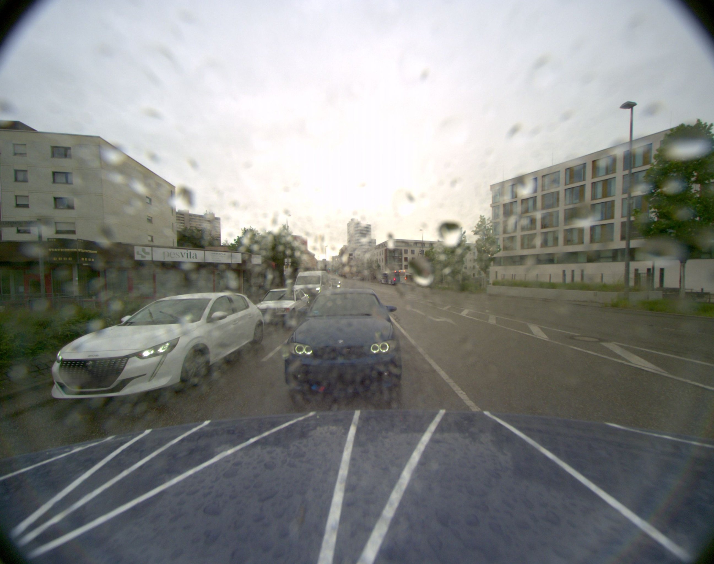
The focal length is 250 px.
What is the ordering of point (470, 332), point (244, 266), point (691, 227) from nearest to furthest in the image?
point (470, 332) → point (691, 227) → point (244, 266)

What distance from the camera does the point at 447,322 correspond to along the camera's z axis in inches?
374

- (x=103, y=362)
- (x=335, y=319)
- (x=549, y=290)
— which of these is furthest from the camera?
(x=549, y=290)

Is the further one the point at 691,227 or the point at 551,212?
the point at 551,212

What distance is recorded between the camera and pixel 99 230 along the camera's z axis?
91.9 feet

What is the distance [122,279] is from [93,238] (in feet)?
64.8

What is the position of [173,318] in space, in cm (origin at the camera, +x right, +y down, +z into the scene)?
(-408, 74, 554)

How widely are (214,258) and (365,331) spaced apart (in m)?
18.2

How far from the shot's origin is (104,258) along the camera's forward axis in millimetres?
14154

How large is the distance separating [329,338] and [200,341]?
228cm

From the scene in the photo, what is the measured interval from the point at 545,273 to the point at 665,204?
125 feet

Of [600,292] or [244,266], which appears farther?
[244,266]

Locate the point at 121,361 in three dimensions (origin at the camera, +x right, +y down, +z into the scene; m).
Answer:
(-3.09, 1.00, 3.28)

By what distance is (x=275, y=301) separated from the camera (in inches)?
452

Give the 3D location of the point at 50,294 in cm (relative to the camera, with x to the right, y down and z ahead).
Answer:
(-1814, 59, 1475)

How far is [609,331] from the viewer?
7489 mm

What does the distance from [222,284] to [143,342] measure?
20.1 metres

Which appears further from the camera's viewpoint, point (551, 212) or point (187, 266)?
point (551, 212)

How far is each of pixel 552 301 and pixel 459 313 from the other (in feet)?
28.3

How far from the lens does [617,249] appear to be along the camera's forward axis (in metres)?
36.7

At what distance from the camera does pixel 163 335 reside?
13.3 ft

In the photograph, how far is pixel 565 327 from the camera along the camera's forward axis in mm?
8276

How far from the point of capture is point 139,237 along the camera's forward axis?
3371cm
